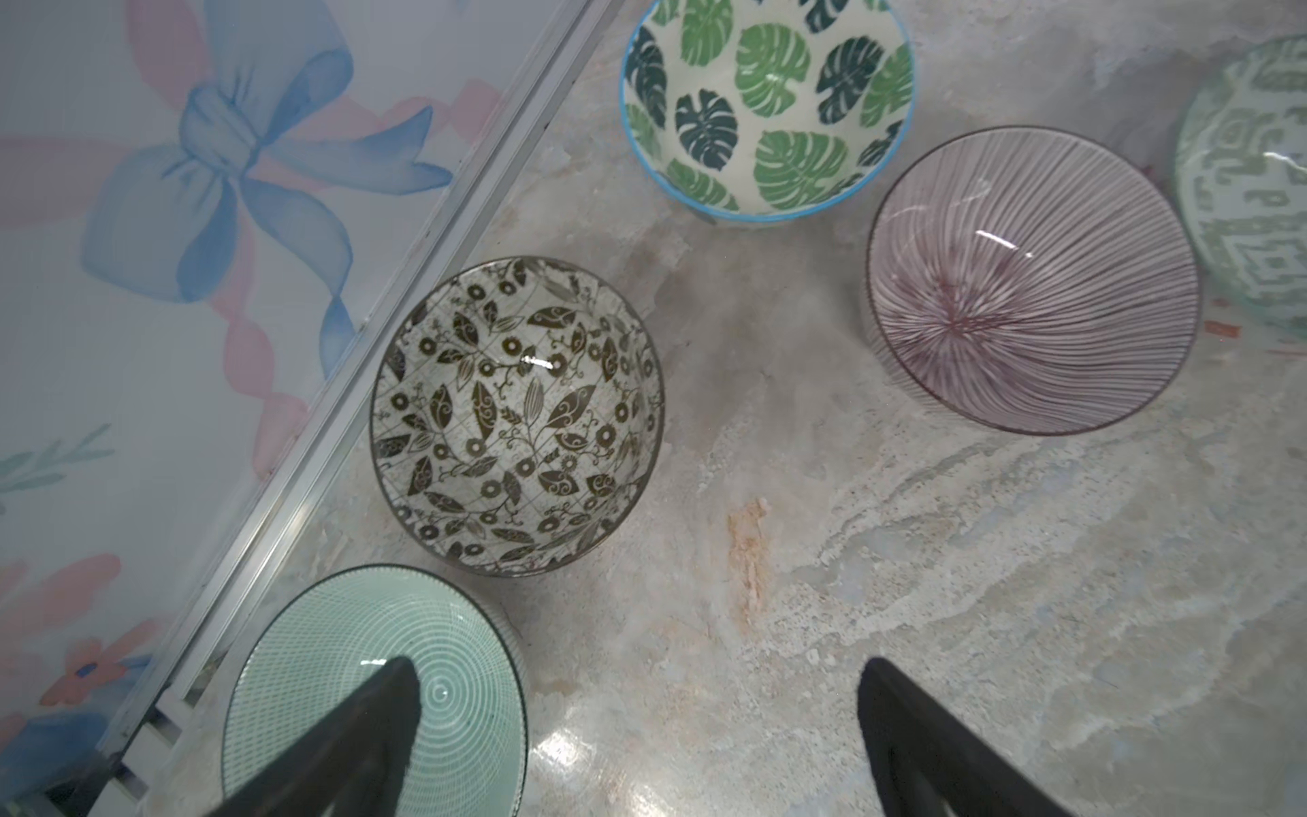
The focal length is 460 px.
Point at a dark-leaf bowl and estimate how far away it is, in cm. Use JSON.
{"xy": [517, 418], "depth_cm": 22.2}
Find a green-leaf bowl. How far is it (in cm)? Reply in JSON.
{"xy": [766, 105], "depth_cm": 23.6}
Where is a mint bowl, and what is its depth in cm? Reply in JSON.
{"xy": [461, 729], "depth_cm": 21.3}
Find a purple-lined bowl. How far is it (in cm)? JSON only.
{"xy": [1033, 283], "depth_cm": 20.0}
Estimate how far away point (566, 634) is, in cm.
21.7
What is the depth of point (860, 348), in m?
0.225
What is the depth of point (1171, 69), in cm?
23.2
